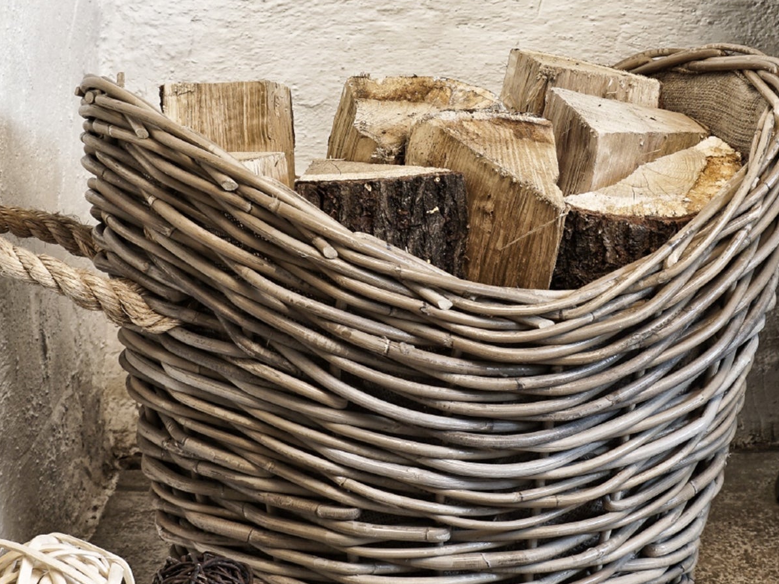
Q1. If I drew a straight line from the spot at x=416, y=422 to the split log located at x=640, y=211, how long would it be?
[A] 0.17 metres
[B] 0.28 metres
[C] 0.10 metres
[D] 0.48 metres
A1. [B]

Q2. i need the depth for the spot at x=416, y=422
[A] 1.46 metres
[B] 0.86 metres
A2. [A]

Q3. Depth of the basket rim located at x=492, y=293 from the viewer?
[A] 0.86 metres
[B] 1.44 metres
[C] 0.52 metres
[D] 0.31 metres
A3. [B]

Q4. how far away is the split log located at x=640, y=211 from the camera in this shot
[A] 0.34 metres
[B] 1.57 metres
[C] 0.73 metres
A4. [B]

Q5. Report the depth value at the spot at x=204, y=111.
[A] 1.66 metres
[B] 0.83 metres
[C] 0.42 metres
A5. [A]

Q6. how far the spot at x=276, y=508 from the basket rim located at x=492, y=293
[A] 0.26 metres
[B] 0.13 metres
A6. [A]

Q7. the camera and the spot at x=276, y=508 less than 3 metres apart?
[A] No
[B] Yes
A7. [B]

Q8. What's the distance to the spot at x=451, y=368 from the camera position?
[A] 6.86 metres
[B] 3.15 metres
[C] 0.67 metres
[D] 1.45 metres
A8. [D]

